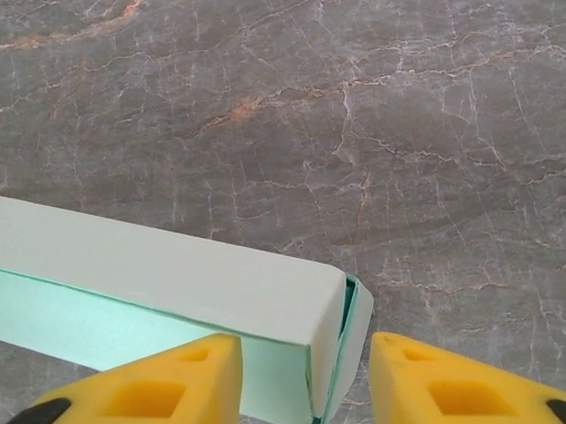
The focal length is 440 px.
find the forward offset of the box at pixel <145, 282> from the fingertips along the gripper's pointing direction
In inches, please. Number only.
1.0
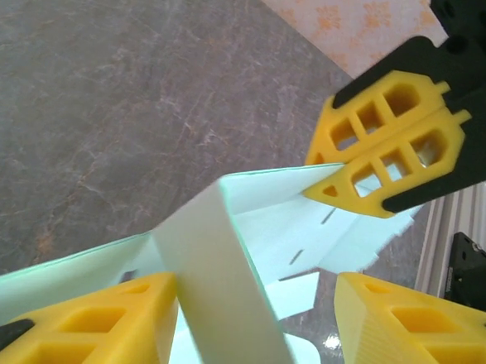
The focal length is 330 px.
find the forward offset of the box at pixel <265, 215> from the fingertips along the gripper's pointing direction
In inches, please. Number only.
2.1
